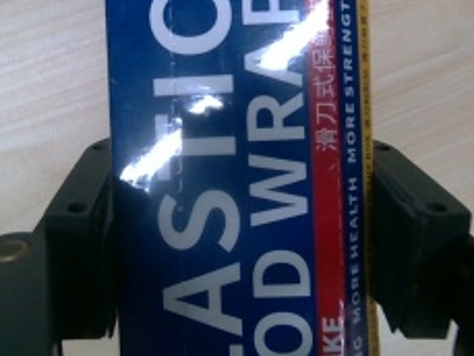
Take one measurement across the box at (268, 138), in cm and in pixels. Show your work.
Real size ≈ 4.2 cm
Edge pixels: (112, 144), (369, 135)
Apparent size = √((369 - 112)² + (144 - 135)²) = 257 px
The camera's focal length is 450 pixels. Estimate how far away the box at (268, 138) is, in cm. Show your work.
Depth = focal length · real size / apparent size = 450 · 4.2 / 257 = 7.4 cm
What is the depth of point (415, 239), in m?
0.067
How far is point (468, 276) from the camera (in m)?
0.065
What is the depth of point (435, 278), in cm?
6.8
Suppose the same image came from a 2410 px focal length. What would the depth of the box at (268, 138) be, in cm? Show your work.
Depth = focal length · real size / apparent size = 2410 · 4.2 / 257 = 39.4 cm
